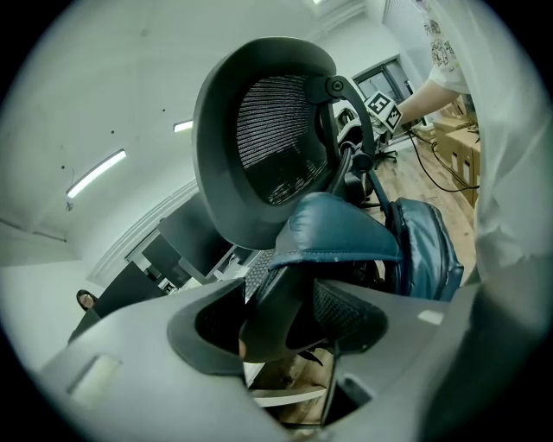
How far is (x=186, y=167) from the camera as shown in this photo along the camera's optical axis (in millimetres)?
2526

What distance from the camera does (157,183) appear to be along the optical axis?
208.2 centimetres

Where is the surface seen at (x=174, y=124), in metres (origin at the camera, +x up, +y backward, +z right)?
(1.599, -1.581, -1.769)

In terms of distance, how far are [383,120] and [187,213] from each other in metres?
0.747

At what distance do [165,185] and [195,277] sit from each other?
2713 millimetres

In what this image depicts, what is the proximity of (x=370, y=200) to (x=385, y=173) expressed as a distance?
2.382ft

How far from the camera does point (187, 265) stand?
571 mm

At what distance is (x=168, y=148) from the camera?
2142 mm

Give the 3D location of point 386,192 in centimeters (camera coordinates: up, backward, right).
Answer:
(36.3, -148.6, 150.9)

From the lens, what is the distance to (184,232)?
0.475m

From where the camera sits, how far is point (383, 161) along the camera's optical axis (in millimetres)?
2051

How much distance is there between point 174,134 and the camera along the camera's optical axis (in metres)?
2.173

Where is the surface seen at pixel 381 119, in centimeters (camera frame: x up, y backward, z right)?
(24.4, -22.4, 25.5)

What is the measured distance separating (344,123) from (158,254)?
5.656ft

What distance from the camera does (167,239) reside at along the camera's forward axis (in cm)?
42.1

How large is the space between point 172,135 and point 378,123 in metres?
3.596

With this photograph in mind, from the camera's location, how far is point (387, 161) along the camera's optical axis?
194.7cm
